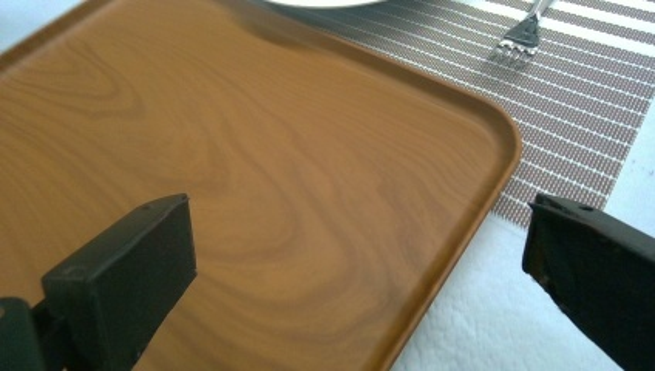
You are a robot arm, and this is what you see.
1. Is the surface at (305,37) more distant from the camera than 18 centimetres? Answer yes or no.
Yes
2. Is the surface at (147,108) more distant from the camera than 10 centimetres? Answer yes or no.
Yes
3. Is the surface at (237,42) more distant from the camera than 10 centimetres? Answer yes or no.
Yes
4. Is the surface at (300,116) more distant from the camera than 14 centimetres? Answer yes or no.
Yes
